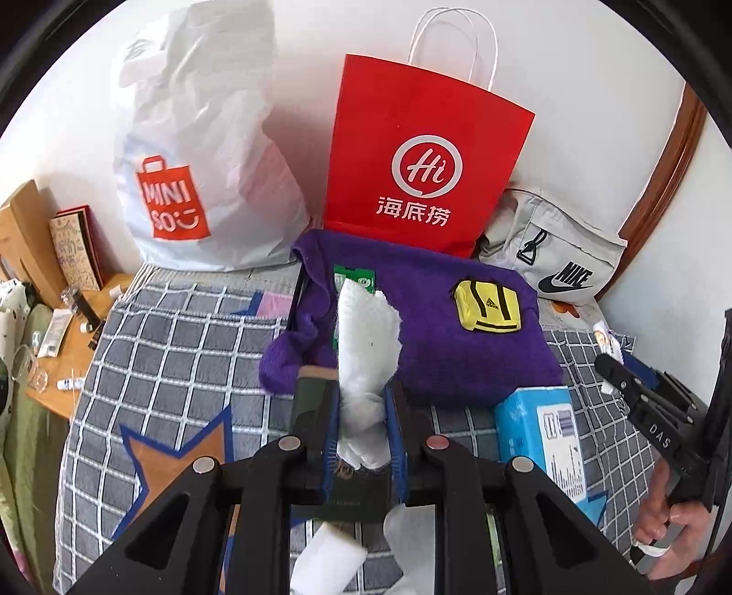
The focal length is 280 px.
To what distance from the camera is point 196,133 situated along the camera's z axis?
17.1 centimetres

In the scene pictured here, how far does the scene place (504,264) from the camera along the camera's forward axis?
40.8 centimetres

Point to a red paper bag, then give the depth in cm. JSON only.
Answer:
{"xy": [426, 160], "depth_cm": 28.5}

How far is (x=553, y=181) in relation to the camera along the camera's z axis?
39.9cm

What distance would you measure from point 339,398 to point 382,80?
294 millimetres

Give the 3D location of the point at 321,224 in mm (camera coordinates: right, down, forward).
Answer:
(-58, -135, 390)

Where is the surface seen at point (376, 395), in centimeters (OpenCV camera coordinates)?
(0.6, 3.2, 11.4)

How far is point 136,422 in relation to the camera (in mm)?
202

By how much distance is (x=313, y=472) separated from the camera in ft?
0.221

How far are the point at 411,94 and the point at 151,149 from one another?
26.2cm

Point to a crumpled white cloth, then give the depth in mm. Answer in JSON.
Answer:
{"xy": [366, 339], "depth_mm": 121}

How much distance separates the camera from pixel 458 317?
362mm

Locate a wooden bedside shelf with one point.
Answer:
(72, 331)

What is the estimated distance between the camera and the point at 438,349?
325 mm

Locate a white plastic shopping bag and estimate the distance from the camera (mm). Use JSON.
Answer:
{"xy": [197, 160], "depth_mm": 189}

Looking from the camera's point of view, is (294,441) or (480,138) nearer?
(294,441)

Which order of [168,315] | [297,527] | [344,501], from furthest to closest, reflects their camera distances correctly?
[168,315] > [297,527] > [344,501]

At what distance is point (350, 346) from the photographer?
0.120m

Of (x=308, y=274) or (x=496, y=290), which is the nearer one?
(x=308, y=274)

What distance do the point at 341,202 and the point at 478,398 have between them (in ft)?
0.936

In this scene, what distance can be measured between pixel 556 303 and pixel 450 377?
1.067 ft

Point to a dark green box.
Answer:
[316,389]
